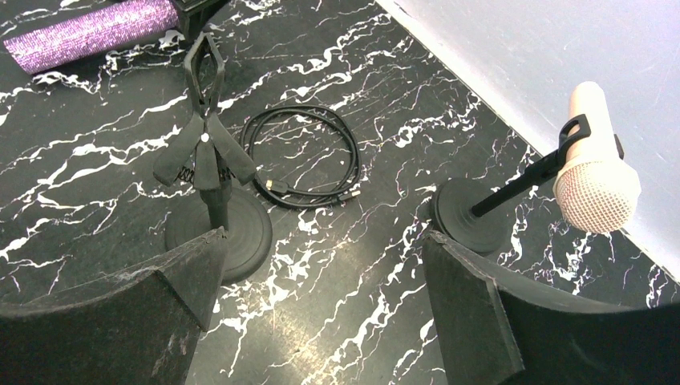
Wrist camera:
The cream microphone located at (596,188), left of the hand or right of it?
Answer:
right
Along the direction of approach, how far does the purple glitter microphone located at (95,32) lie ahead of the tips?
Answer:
32.1 cm
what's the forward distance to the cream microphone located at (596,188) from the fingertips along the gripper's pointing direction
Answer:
6.2 cm
